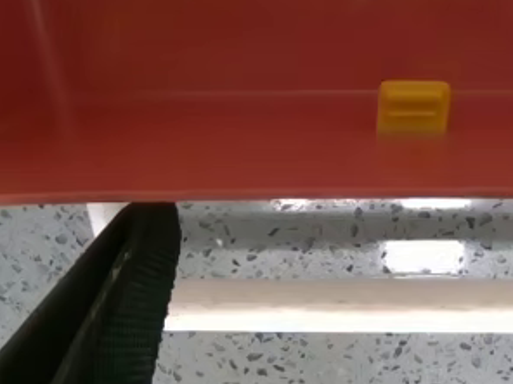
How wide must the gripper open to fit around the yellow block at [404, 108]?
0.6 inches
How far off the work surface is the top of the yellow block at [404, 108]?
1.6 inches
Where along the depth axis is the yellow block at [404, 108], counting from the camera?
4.6 inches
